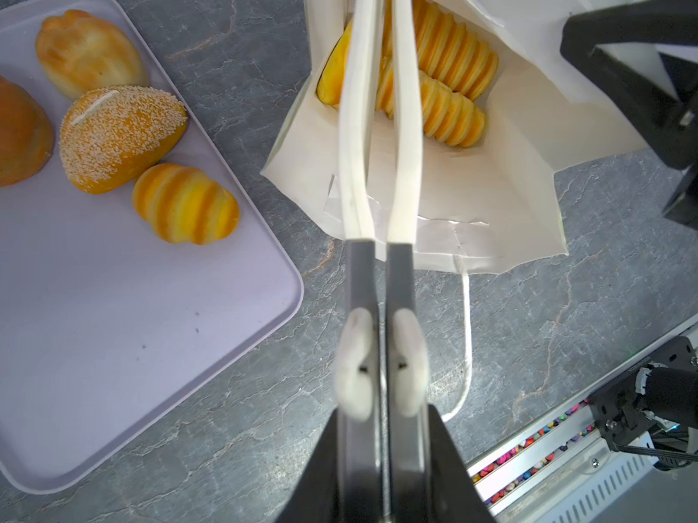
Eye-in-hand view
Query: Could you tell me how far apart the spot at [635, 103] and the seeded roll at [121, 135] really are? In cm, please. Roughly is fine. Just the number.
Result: 36
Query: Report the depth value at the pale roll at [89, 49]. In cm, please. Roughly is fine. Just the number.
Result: 28
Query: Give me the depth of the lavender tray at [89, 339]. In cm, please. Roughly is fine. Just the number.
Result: 29
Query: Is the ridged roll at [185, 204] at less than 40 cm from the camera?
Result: yes
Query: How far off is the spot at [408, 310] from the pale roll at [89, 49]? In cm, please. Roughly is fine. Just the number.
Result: 37
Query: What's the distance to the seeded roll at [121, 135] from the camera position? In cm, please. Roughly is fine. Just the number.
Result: 27
